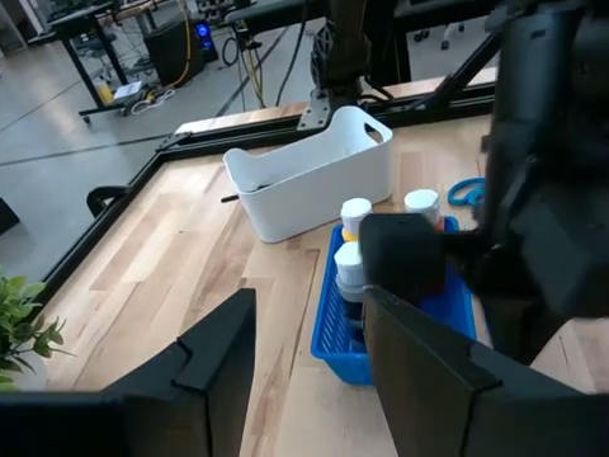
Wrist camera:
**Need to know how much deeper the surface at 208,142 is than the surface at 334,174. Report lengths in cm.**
30.2 centimetres behind.

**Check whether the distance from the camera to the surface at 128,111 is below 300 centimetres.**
No.

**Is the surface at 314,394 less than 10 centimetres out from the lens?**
No.

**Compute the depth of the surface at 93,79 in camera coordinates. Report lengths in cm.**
Depth: 481.0 centimetres.

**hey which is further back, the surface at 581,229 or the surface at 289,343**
The surface at 289,343 is farther.

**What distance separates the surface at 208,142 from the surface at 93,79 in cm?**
About 497.2 centimetres apart.

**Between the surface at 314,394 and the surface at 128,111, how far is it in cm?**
Just about 469.6 centimetres.

